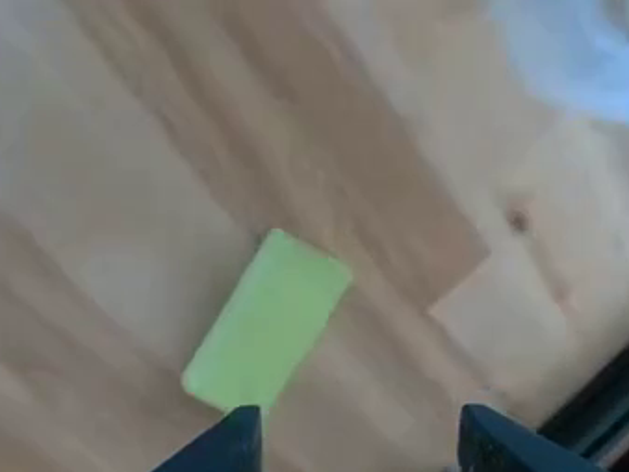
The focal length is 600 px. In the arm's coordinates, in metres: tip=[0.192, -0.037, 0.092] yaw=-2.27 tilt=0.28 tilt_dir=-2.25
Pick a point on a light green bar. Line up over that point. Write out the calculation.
Light green bar: at (268, 324)
Going straight down, the gripper lands at: (261, 285)
Gap right in the picture ≈ 0.002 m
Gap up in the picture ≈ -0.013 m
Picture right, in the arm's axes = (cos(yaw), sin(yaw)) = (cos(-2.27), sin(-2.27)) = (-0.644, -0.765)
Picture up, in the arm's axes = (-sin(yaw), cos(yaw)) = (0.765, -0.644)
Move = gap right × picture right + gap up × picture up = 0.002 × (-0.644, -0.765) + (-0.013) × (0.765, -0.644) = (-0.011, 0.007) m
New position = tip + move = (0.192, -0.037) + (-0.011, 0.007) = (0.181, -0.030) m
Distance to move = √((-0.011)² + 0.007²) = 0.013 m
Lined up before the move (within 0.02 m)? 0.013 < 0.02, so yes
